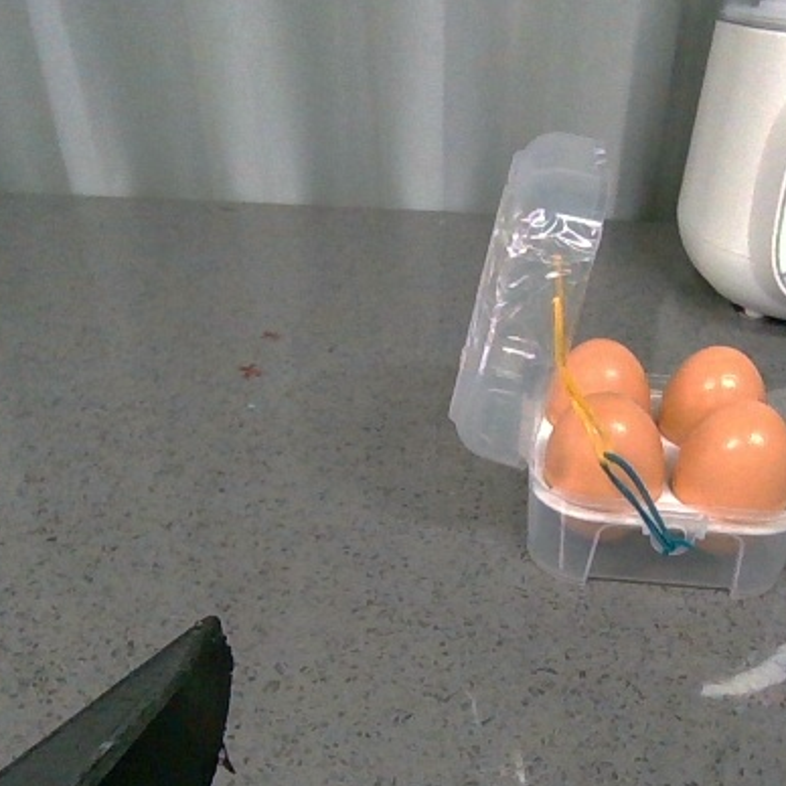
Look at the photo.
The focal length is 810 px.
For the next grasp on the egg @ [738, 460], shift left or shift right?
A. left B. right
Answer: B.
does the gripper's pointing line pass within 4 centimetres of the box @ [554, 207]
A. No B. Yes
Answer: B.
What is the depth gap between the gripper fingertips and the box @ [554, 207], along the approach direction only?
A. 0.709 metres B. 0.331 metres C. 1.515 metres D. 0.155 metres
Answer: D.
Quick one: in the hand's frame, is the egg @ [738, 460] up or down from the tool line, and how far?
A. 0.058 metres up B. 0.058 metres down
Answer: B.
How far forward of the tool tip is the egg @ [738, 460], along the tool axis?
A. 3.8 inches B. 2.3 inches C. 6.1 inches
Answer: C.
